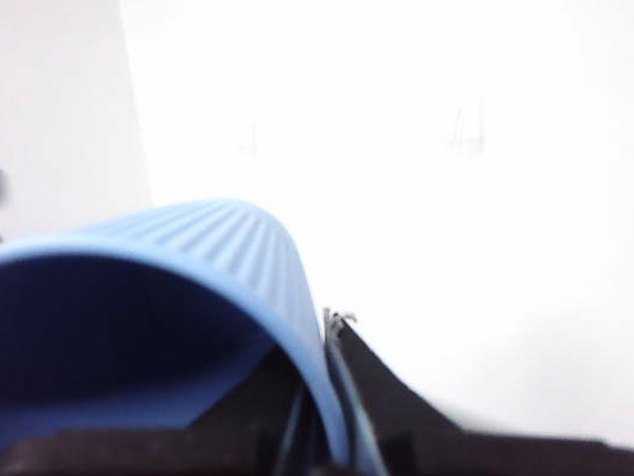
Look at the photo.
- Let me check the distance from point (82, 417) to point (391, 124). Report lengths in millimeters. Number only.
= 840
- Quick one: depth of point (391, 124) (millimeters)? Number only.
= 928
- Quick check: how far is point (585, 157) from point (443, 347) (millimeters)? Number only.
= 429
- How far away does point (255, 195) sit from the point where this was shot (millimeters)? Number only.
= 1220
